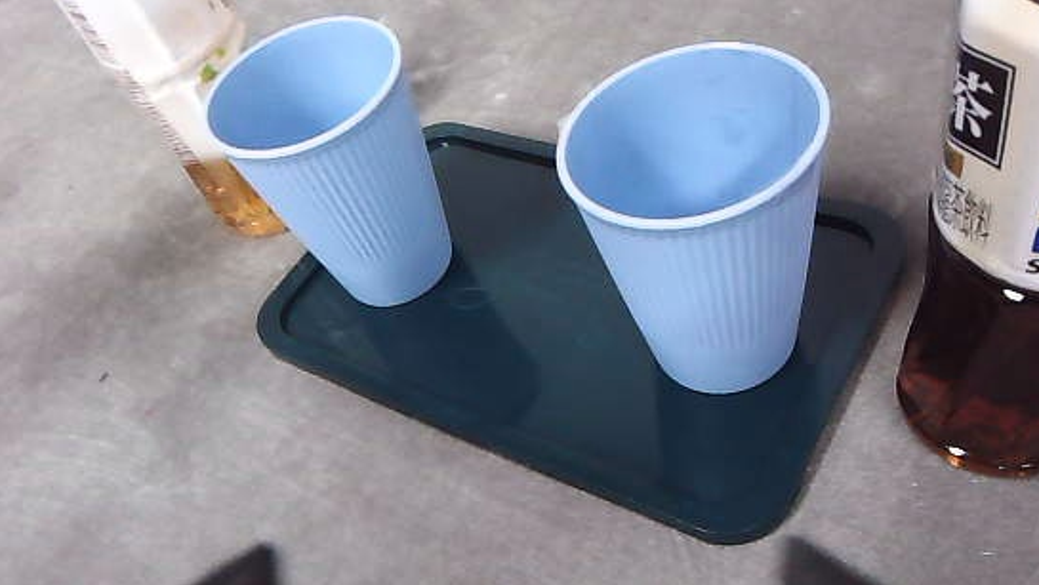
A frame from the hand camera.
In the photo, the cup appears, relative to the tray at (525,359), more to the right.
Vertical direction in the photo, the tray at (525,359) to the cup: up.
